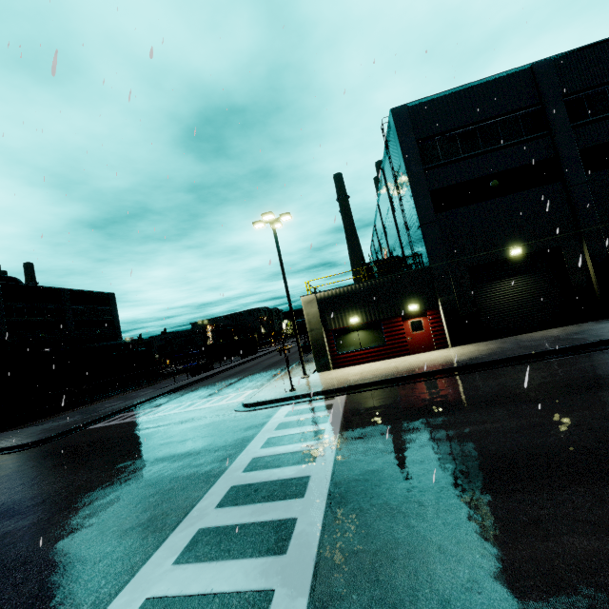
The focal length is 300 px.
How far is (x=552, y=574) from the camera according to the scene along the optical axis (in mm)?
3287

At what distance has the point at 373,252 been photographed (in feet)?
182

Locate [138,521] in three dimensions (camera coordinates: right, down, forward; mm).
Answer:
(-3406, 4460, 6246)

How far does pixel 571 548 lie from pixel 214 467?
7403 mm

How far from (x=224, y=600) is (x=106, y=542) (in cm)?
339

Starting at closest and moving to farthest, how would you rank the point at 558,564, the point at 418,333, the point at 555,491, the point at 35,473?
the point at 558,564 < the point at 555,491 < the point at 35,473 < the point at 418,333

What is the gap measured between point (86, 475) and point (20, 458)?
26.2 feet

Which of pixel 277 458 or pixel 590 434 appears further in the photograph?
pixel 277 458

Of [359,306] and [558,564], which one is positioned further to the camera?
[359,306]

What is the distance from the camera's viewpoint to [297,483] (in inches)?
252

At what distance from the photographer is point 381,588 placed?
11.7 feet

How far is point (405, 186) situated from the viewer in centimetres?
2028

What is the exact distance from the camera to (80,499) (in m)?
8.05

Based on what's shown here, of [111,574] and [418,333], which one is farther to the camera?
[418,333]

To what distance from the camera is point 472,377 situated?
37.9 ft

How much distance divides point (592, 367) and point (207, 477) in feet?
39.4

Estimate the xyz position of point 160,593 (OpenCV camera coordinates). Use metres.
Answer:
(-1.99, 3.99, 4.21)

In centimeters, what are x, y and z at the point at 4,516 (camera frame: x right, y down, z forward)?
(-790, 557, 801)

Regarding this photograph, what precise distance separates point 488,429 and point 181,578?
6.62 meters

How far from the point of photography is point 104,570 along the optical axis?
16.3 feet

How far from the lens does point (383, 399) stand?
36.7 feet

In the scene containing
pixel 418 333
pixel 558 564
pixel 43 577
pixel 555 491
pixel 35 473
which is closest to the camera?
pixel 558 564

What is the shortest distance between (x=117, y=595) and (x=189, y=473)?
3.88m
